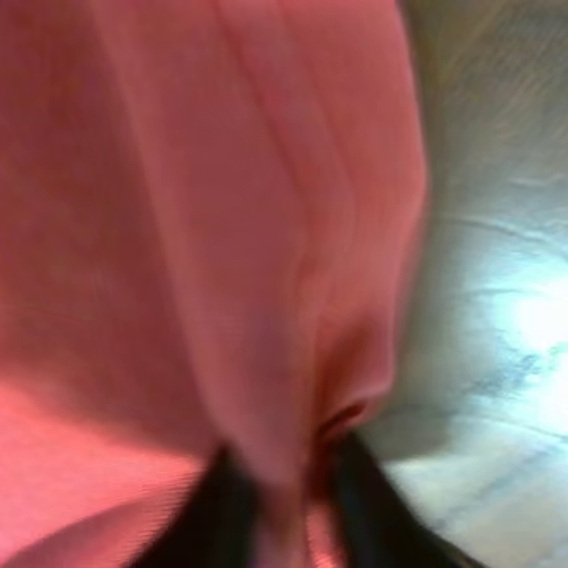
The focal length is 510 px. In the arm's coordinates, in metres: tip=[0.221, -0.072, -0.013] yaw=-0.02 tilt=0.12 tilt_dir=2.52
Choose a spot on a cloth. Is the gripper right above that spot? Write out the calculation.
Cloth: pixel (106, 179)
Where the gripper would land: (289, 460)
Offset right in the picture ≈ -0.028 m
Offset up in the picture ≈ 0.053 m
Picture right, in the arm's axes = (cos(yaw), sin(yaw)) = (cos(-0.02), sin(-0.02)) = (1.000, -0.020)
Picture up, in the arm's axes = (-sin(yaw), cos(yaw)) = (0.020, 1.000)
Move = offset right * picture right + offset up * picture up = -0.028 * (1.000, -0.020) + 0.053 * (0.020, 1.000) = (-0.027, 0.054) m
Goal = tip + move = (0.221, -0.072) + (-0.027, 0.054) = (0.194, -0.018) m
Length of the move = sqrt((-0.027)^2 + 0.054^2) = 0.060 m
Lined up (within 0.02 m)? 0.060 >= 0.02, so no
